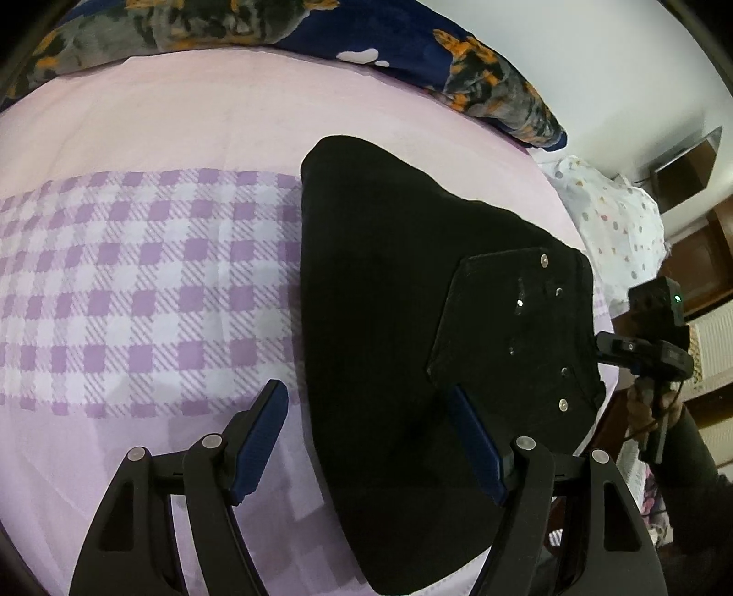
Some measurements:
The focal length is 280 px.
Input: Estimate how far from the lens the spot at pixel column 338, row 368 is.
Output: About 11.4 cm.
Input: Determine whether the spot at pixel column 455, row 415 is positioned at a distance of less than 20 cm from the camera.
Output: Yes.
Input: Which is at a greater distance from the camera, the spot at pixel column 414, row 309 or the spot at pixel column 533, row 297?
Output: The spot at pixel column 533, row 297.
Input: Looking at this photo, is the spot at pixel column 464, row 507 or the spot at pixel column 239, row 206 farther from where the picture was taken?
Output: The spot at pixel column 239, row 206.
Input: Let me know the depth of the spot at pixel column 387, row 291.
Output: About 12.2 cm.
Input: How far is the spot at pixel column 464, row 507 to the spot at pixel column 414, row 309?
Output: About 10.7 cm.
